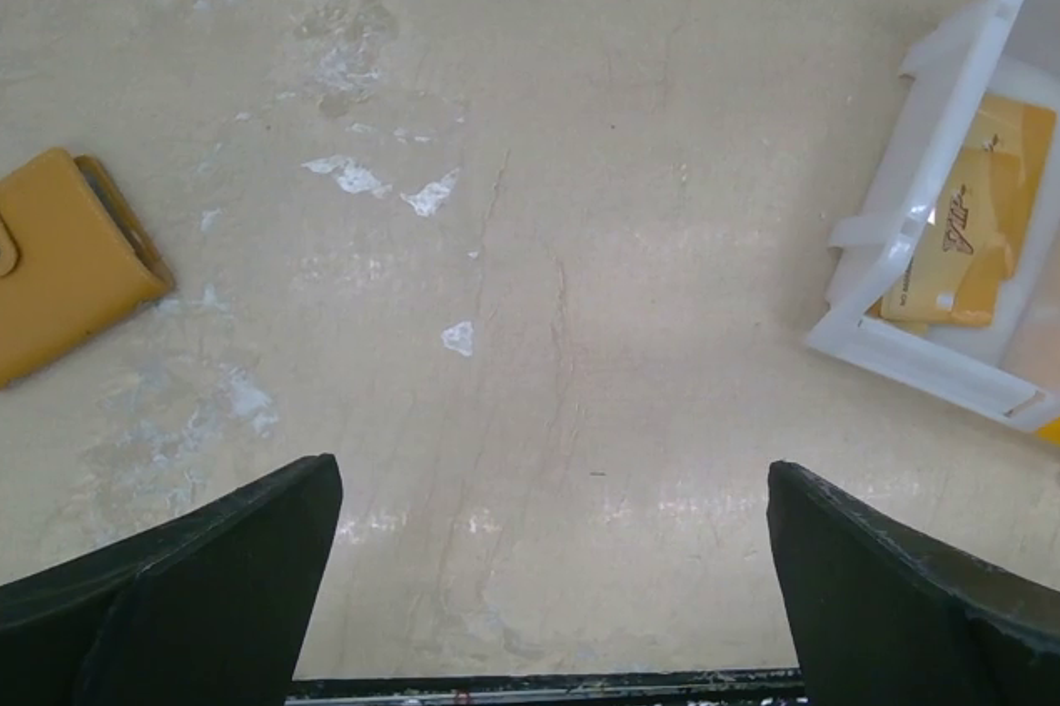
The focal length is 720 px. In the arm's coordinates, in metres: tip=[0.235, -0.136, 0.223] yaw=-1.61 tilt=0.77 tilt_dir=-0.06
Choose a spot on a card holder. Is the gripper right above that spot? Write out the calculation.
Card holder: pixel (24, 274)
Where the gripper would land: (558, 376)
Gap right in the image ≈ -0.244 m
Gap up in the image ≈ 0.047 m
Image right, in the arm's axes = (cos(yaw), sin(yaw)) = (cos(-1.61), sin(-1.61)) = (-0.039, -0.999)
Image up, in the arm's axes = (-sin(yaw), cos(yaw)) = (0.999, -0.039)
Move = gap right · image right + gap up · image up = -0.244 · (-0.039, -0.999) + 0.047 · (0.999, -0.039) = (0.056, 0.242) m
Target = tip + move = (0.235, -0.136) + (0.056, 0.242) = (0.291, 0.106) m
Distance to move = √(0.056² + 0.242²) = 0.248 m
Lined up (within 0.02 m)? 0.248 ≥ 0.02, so no
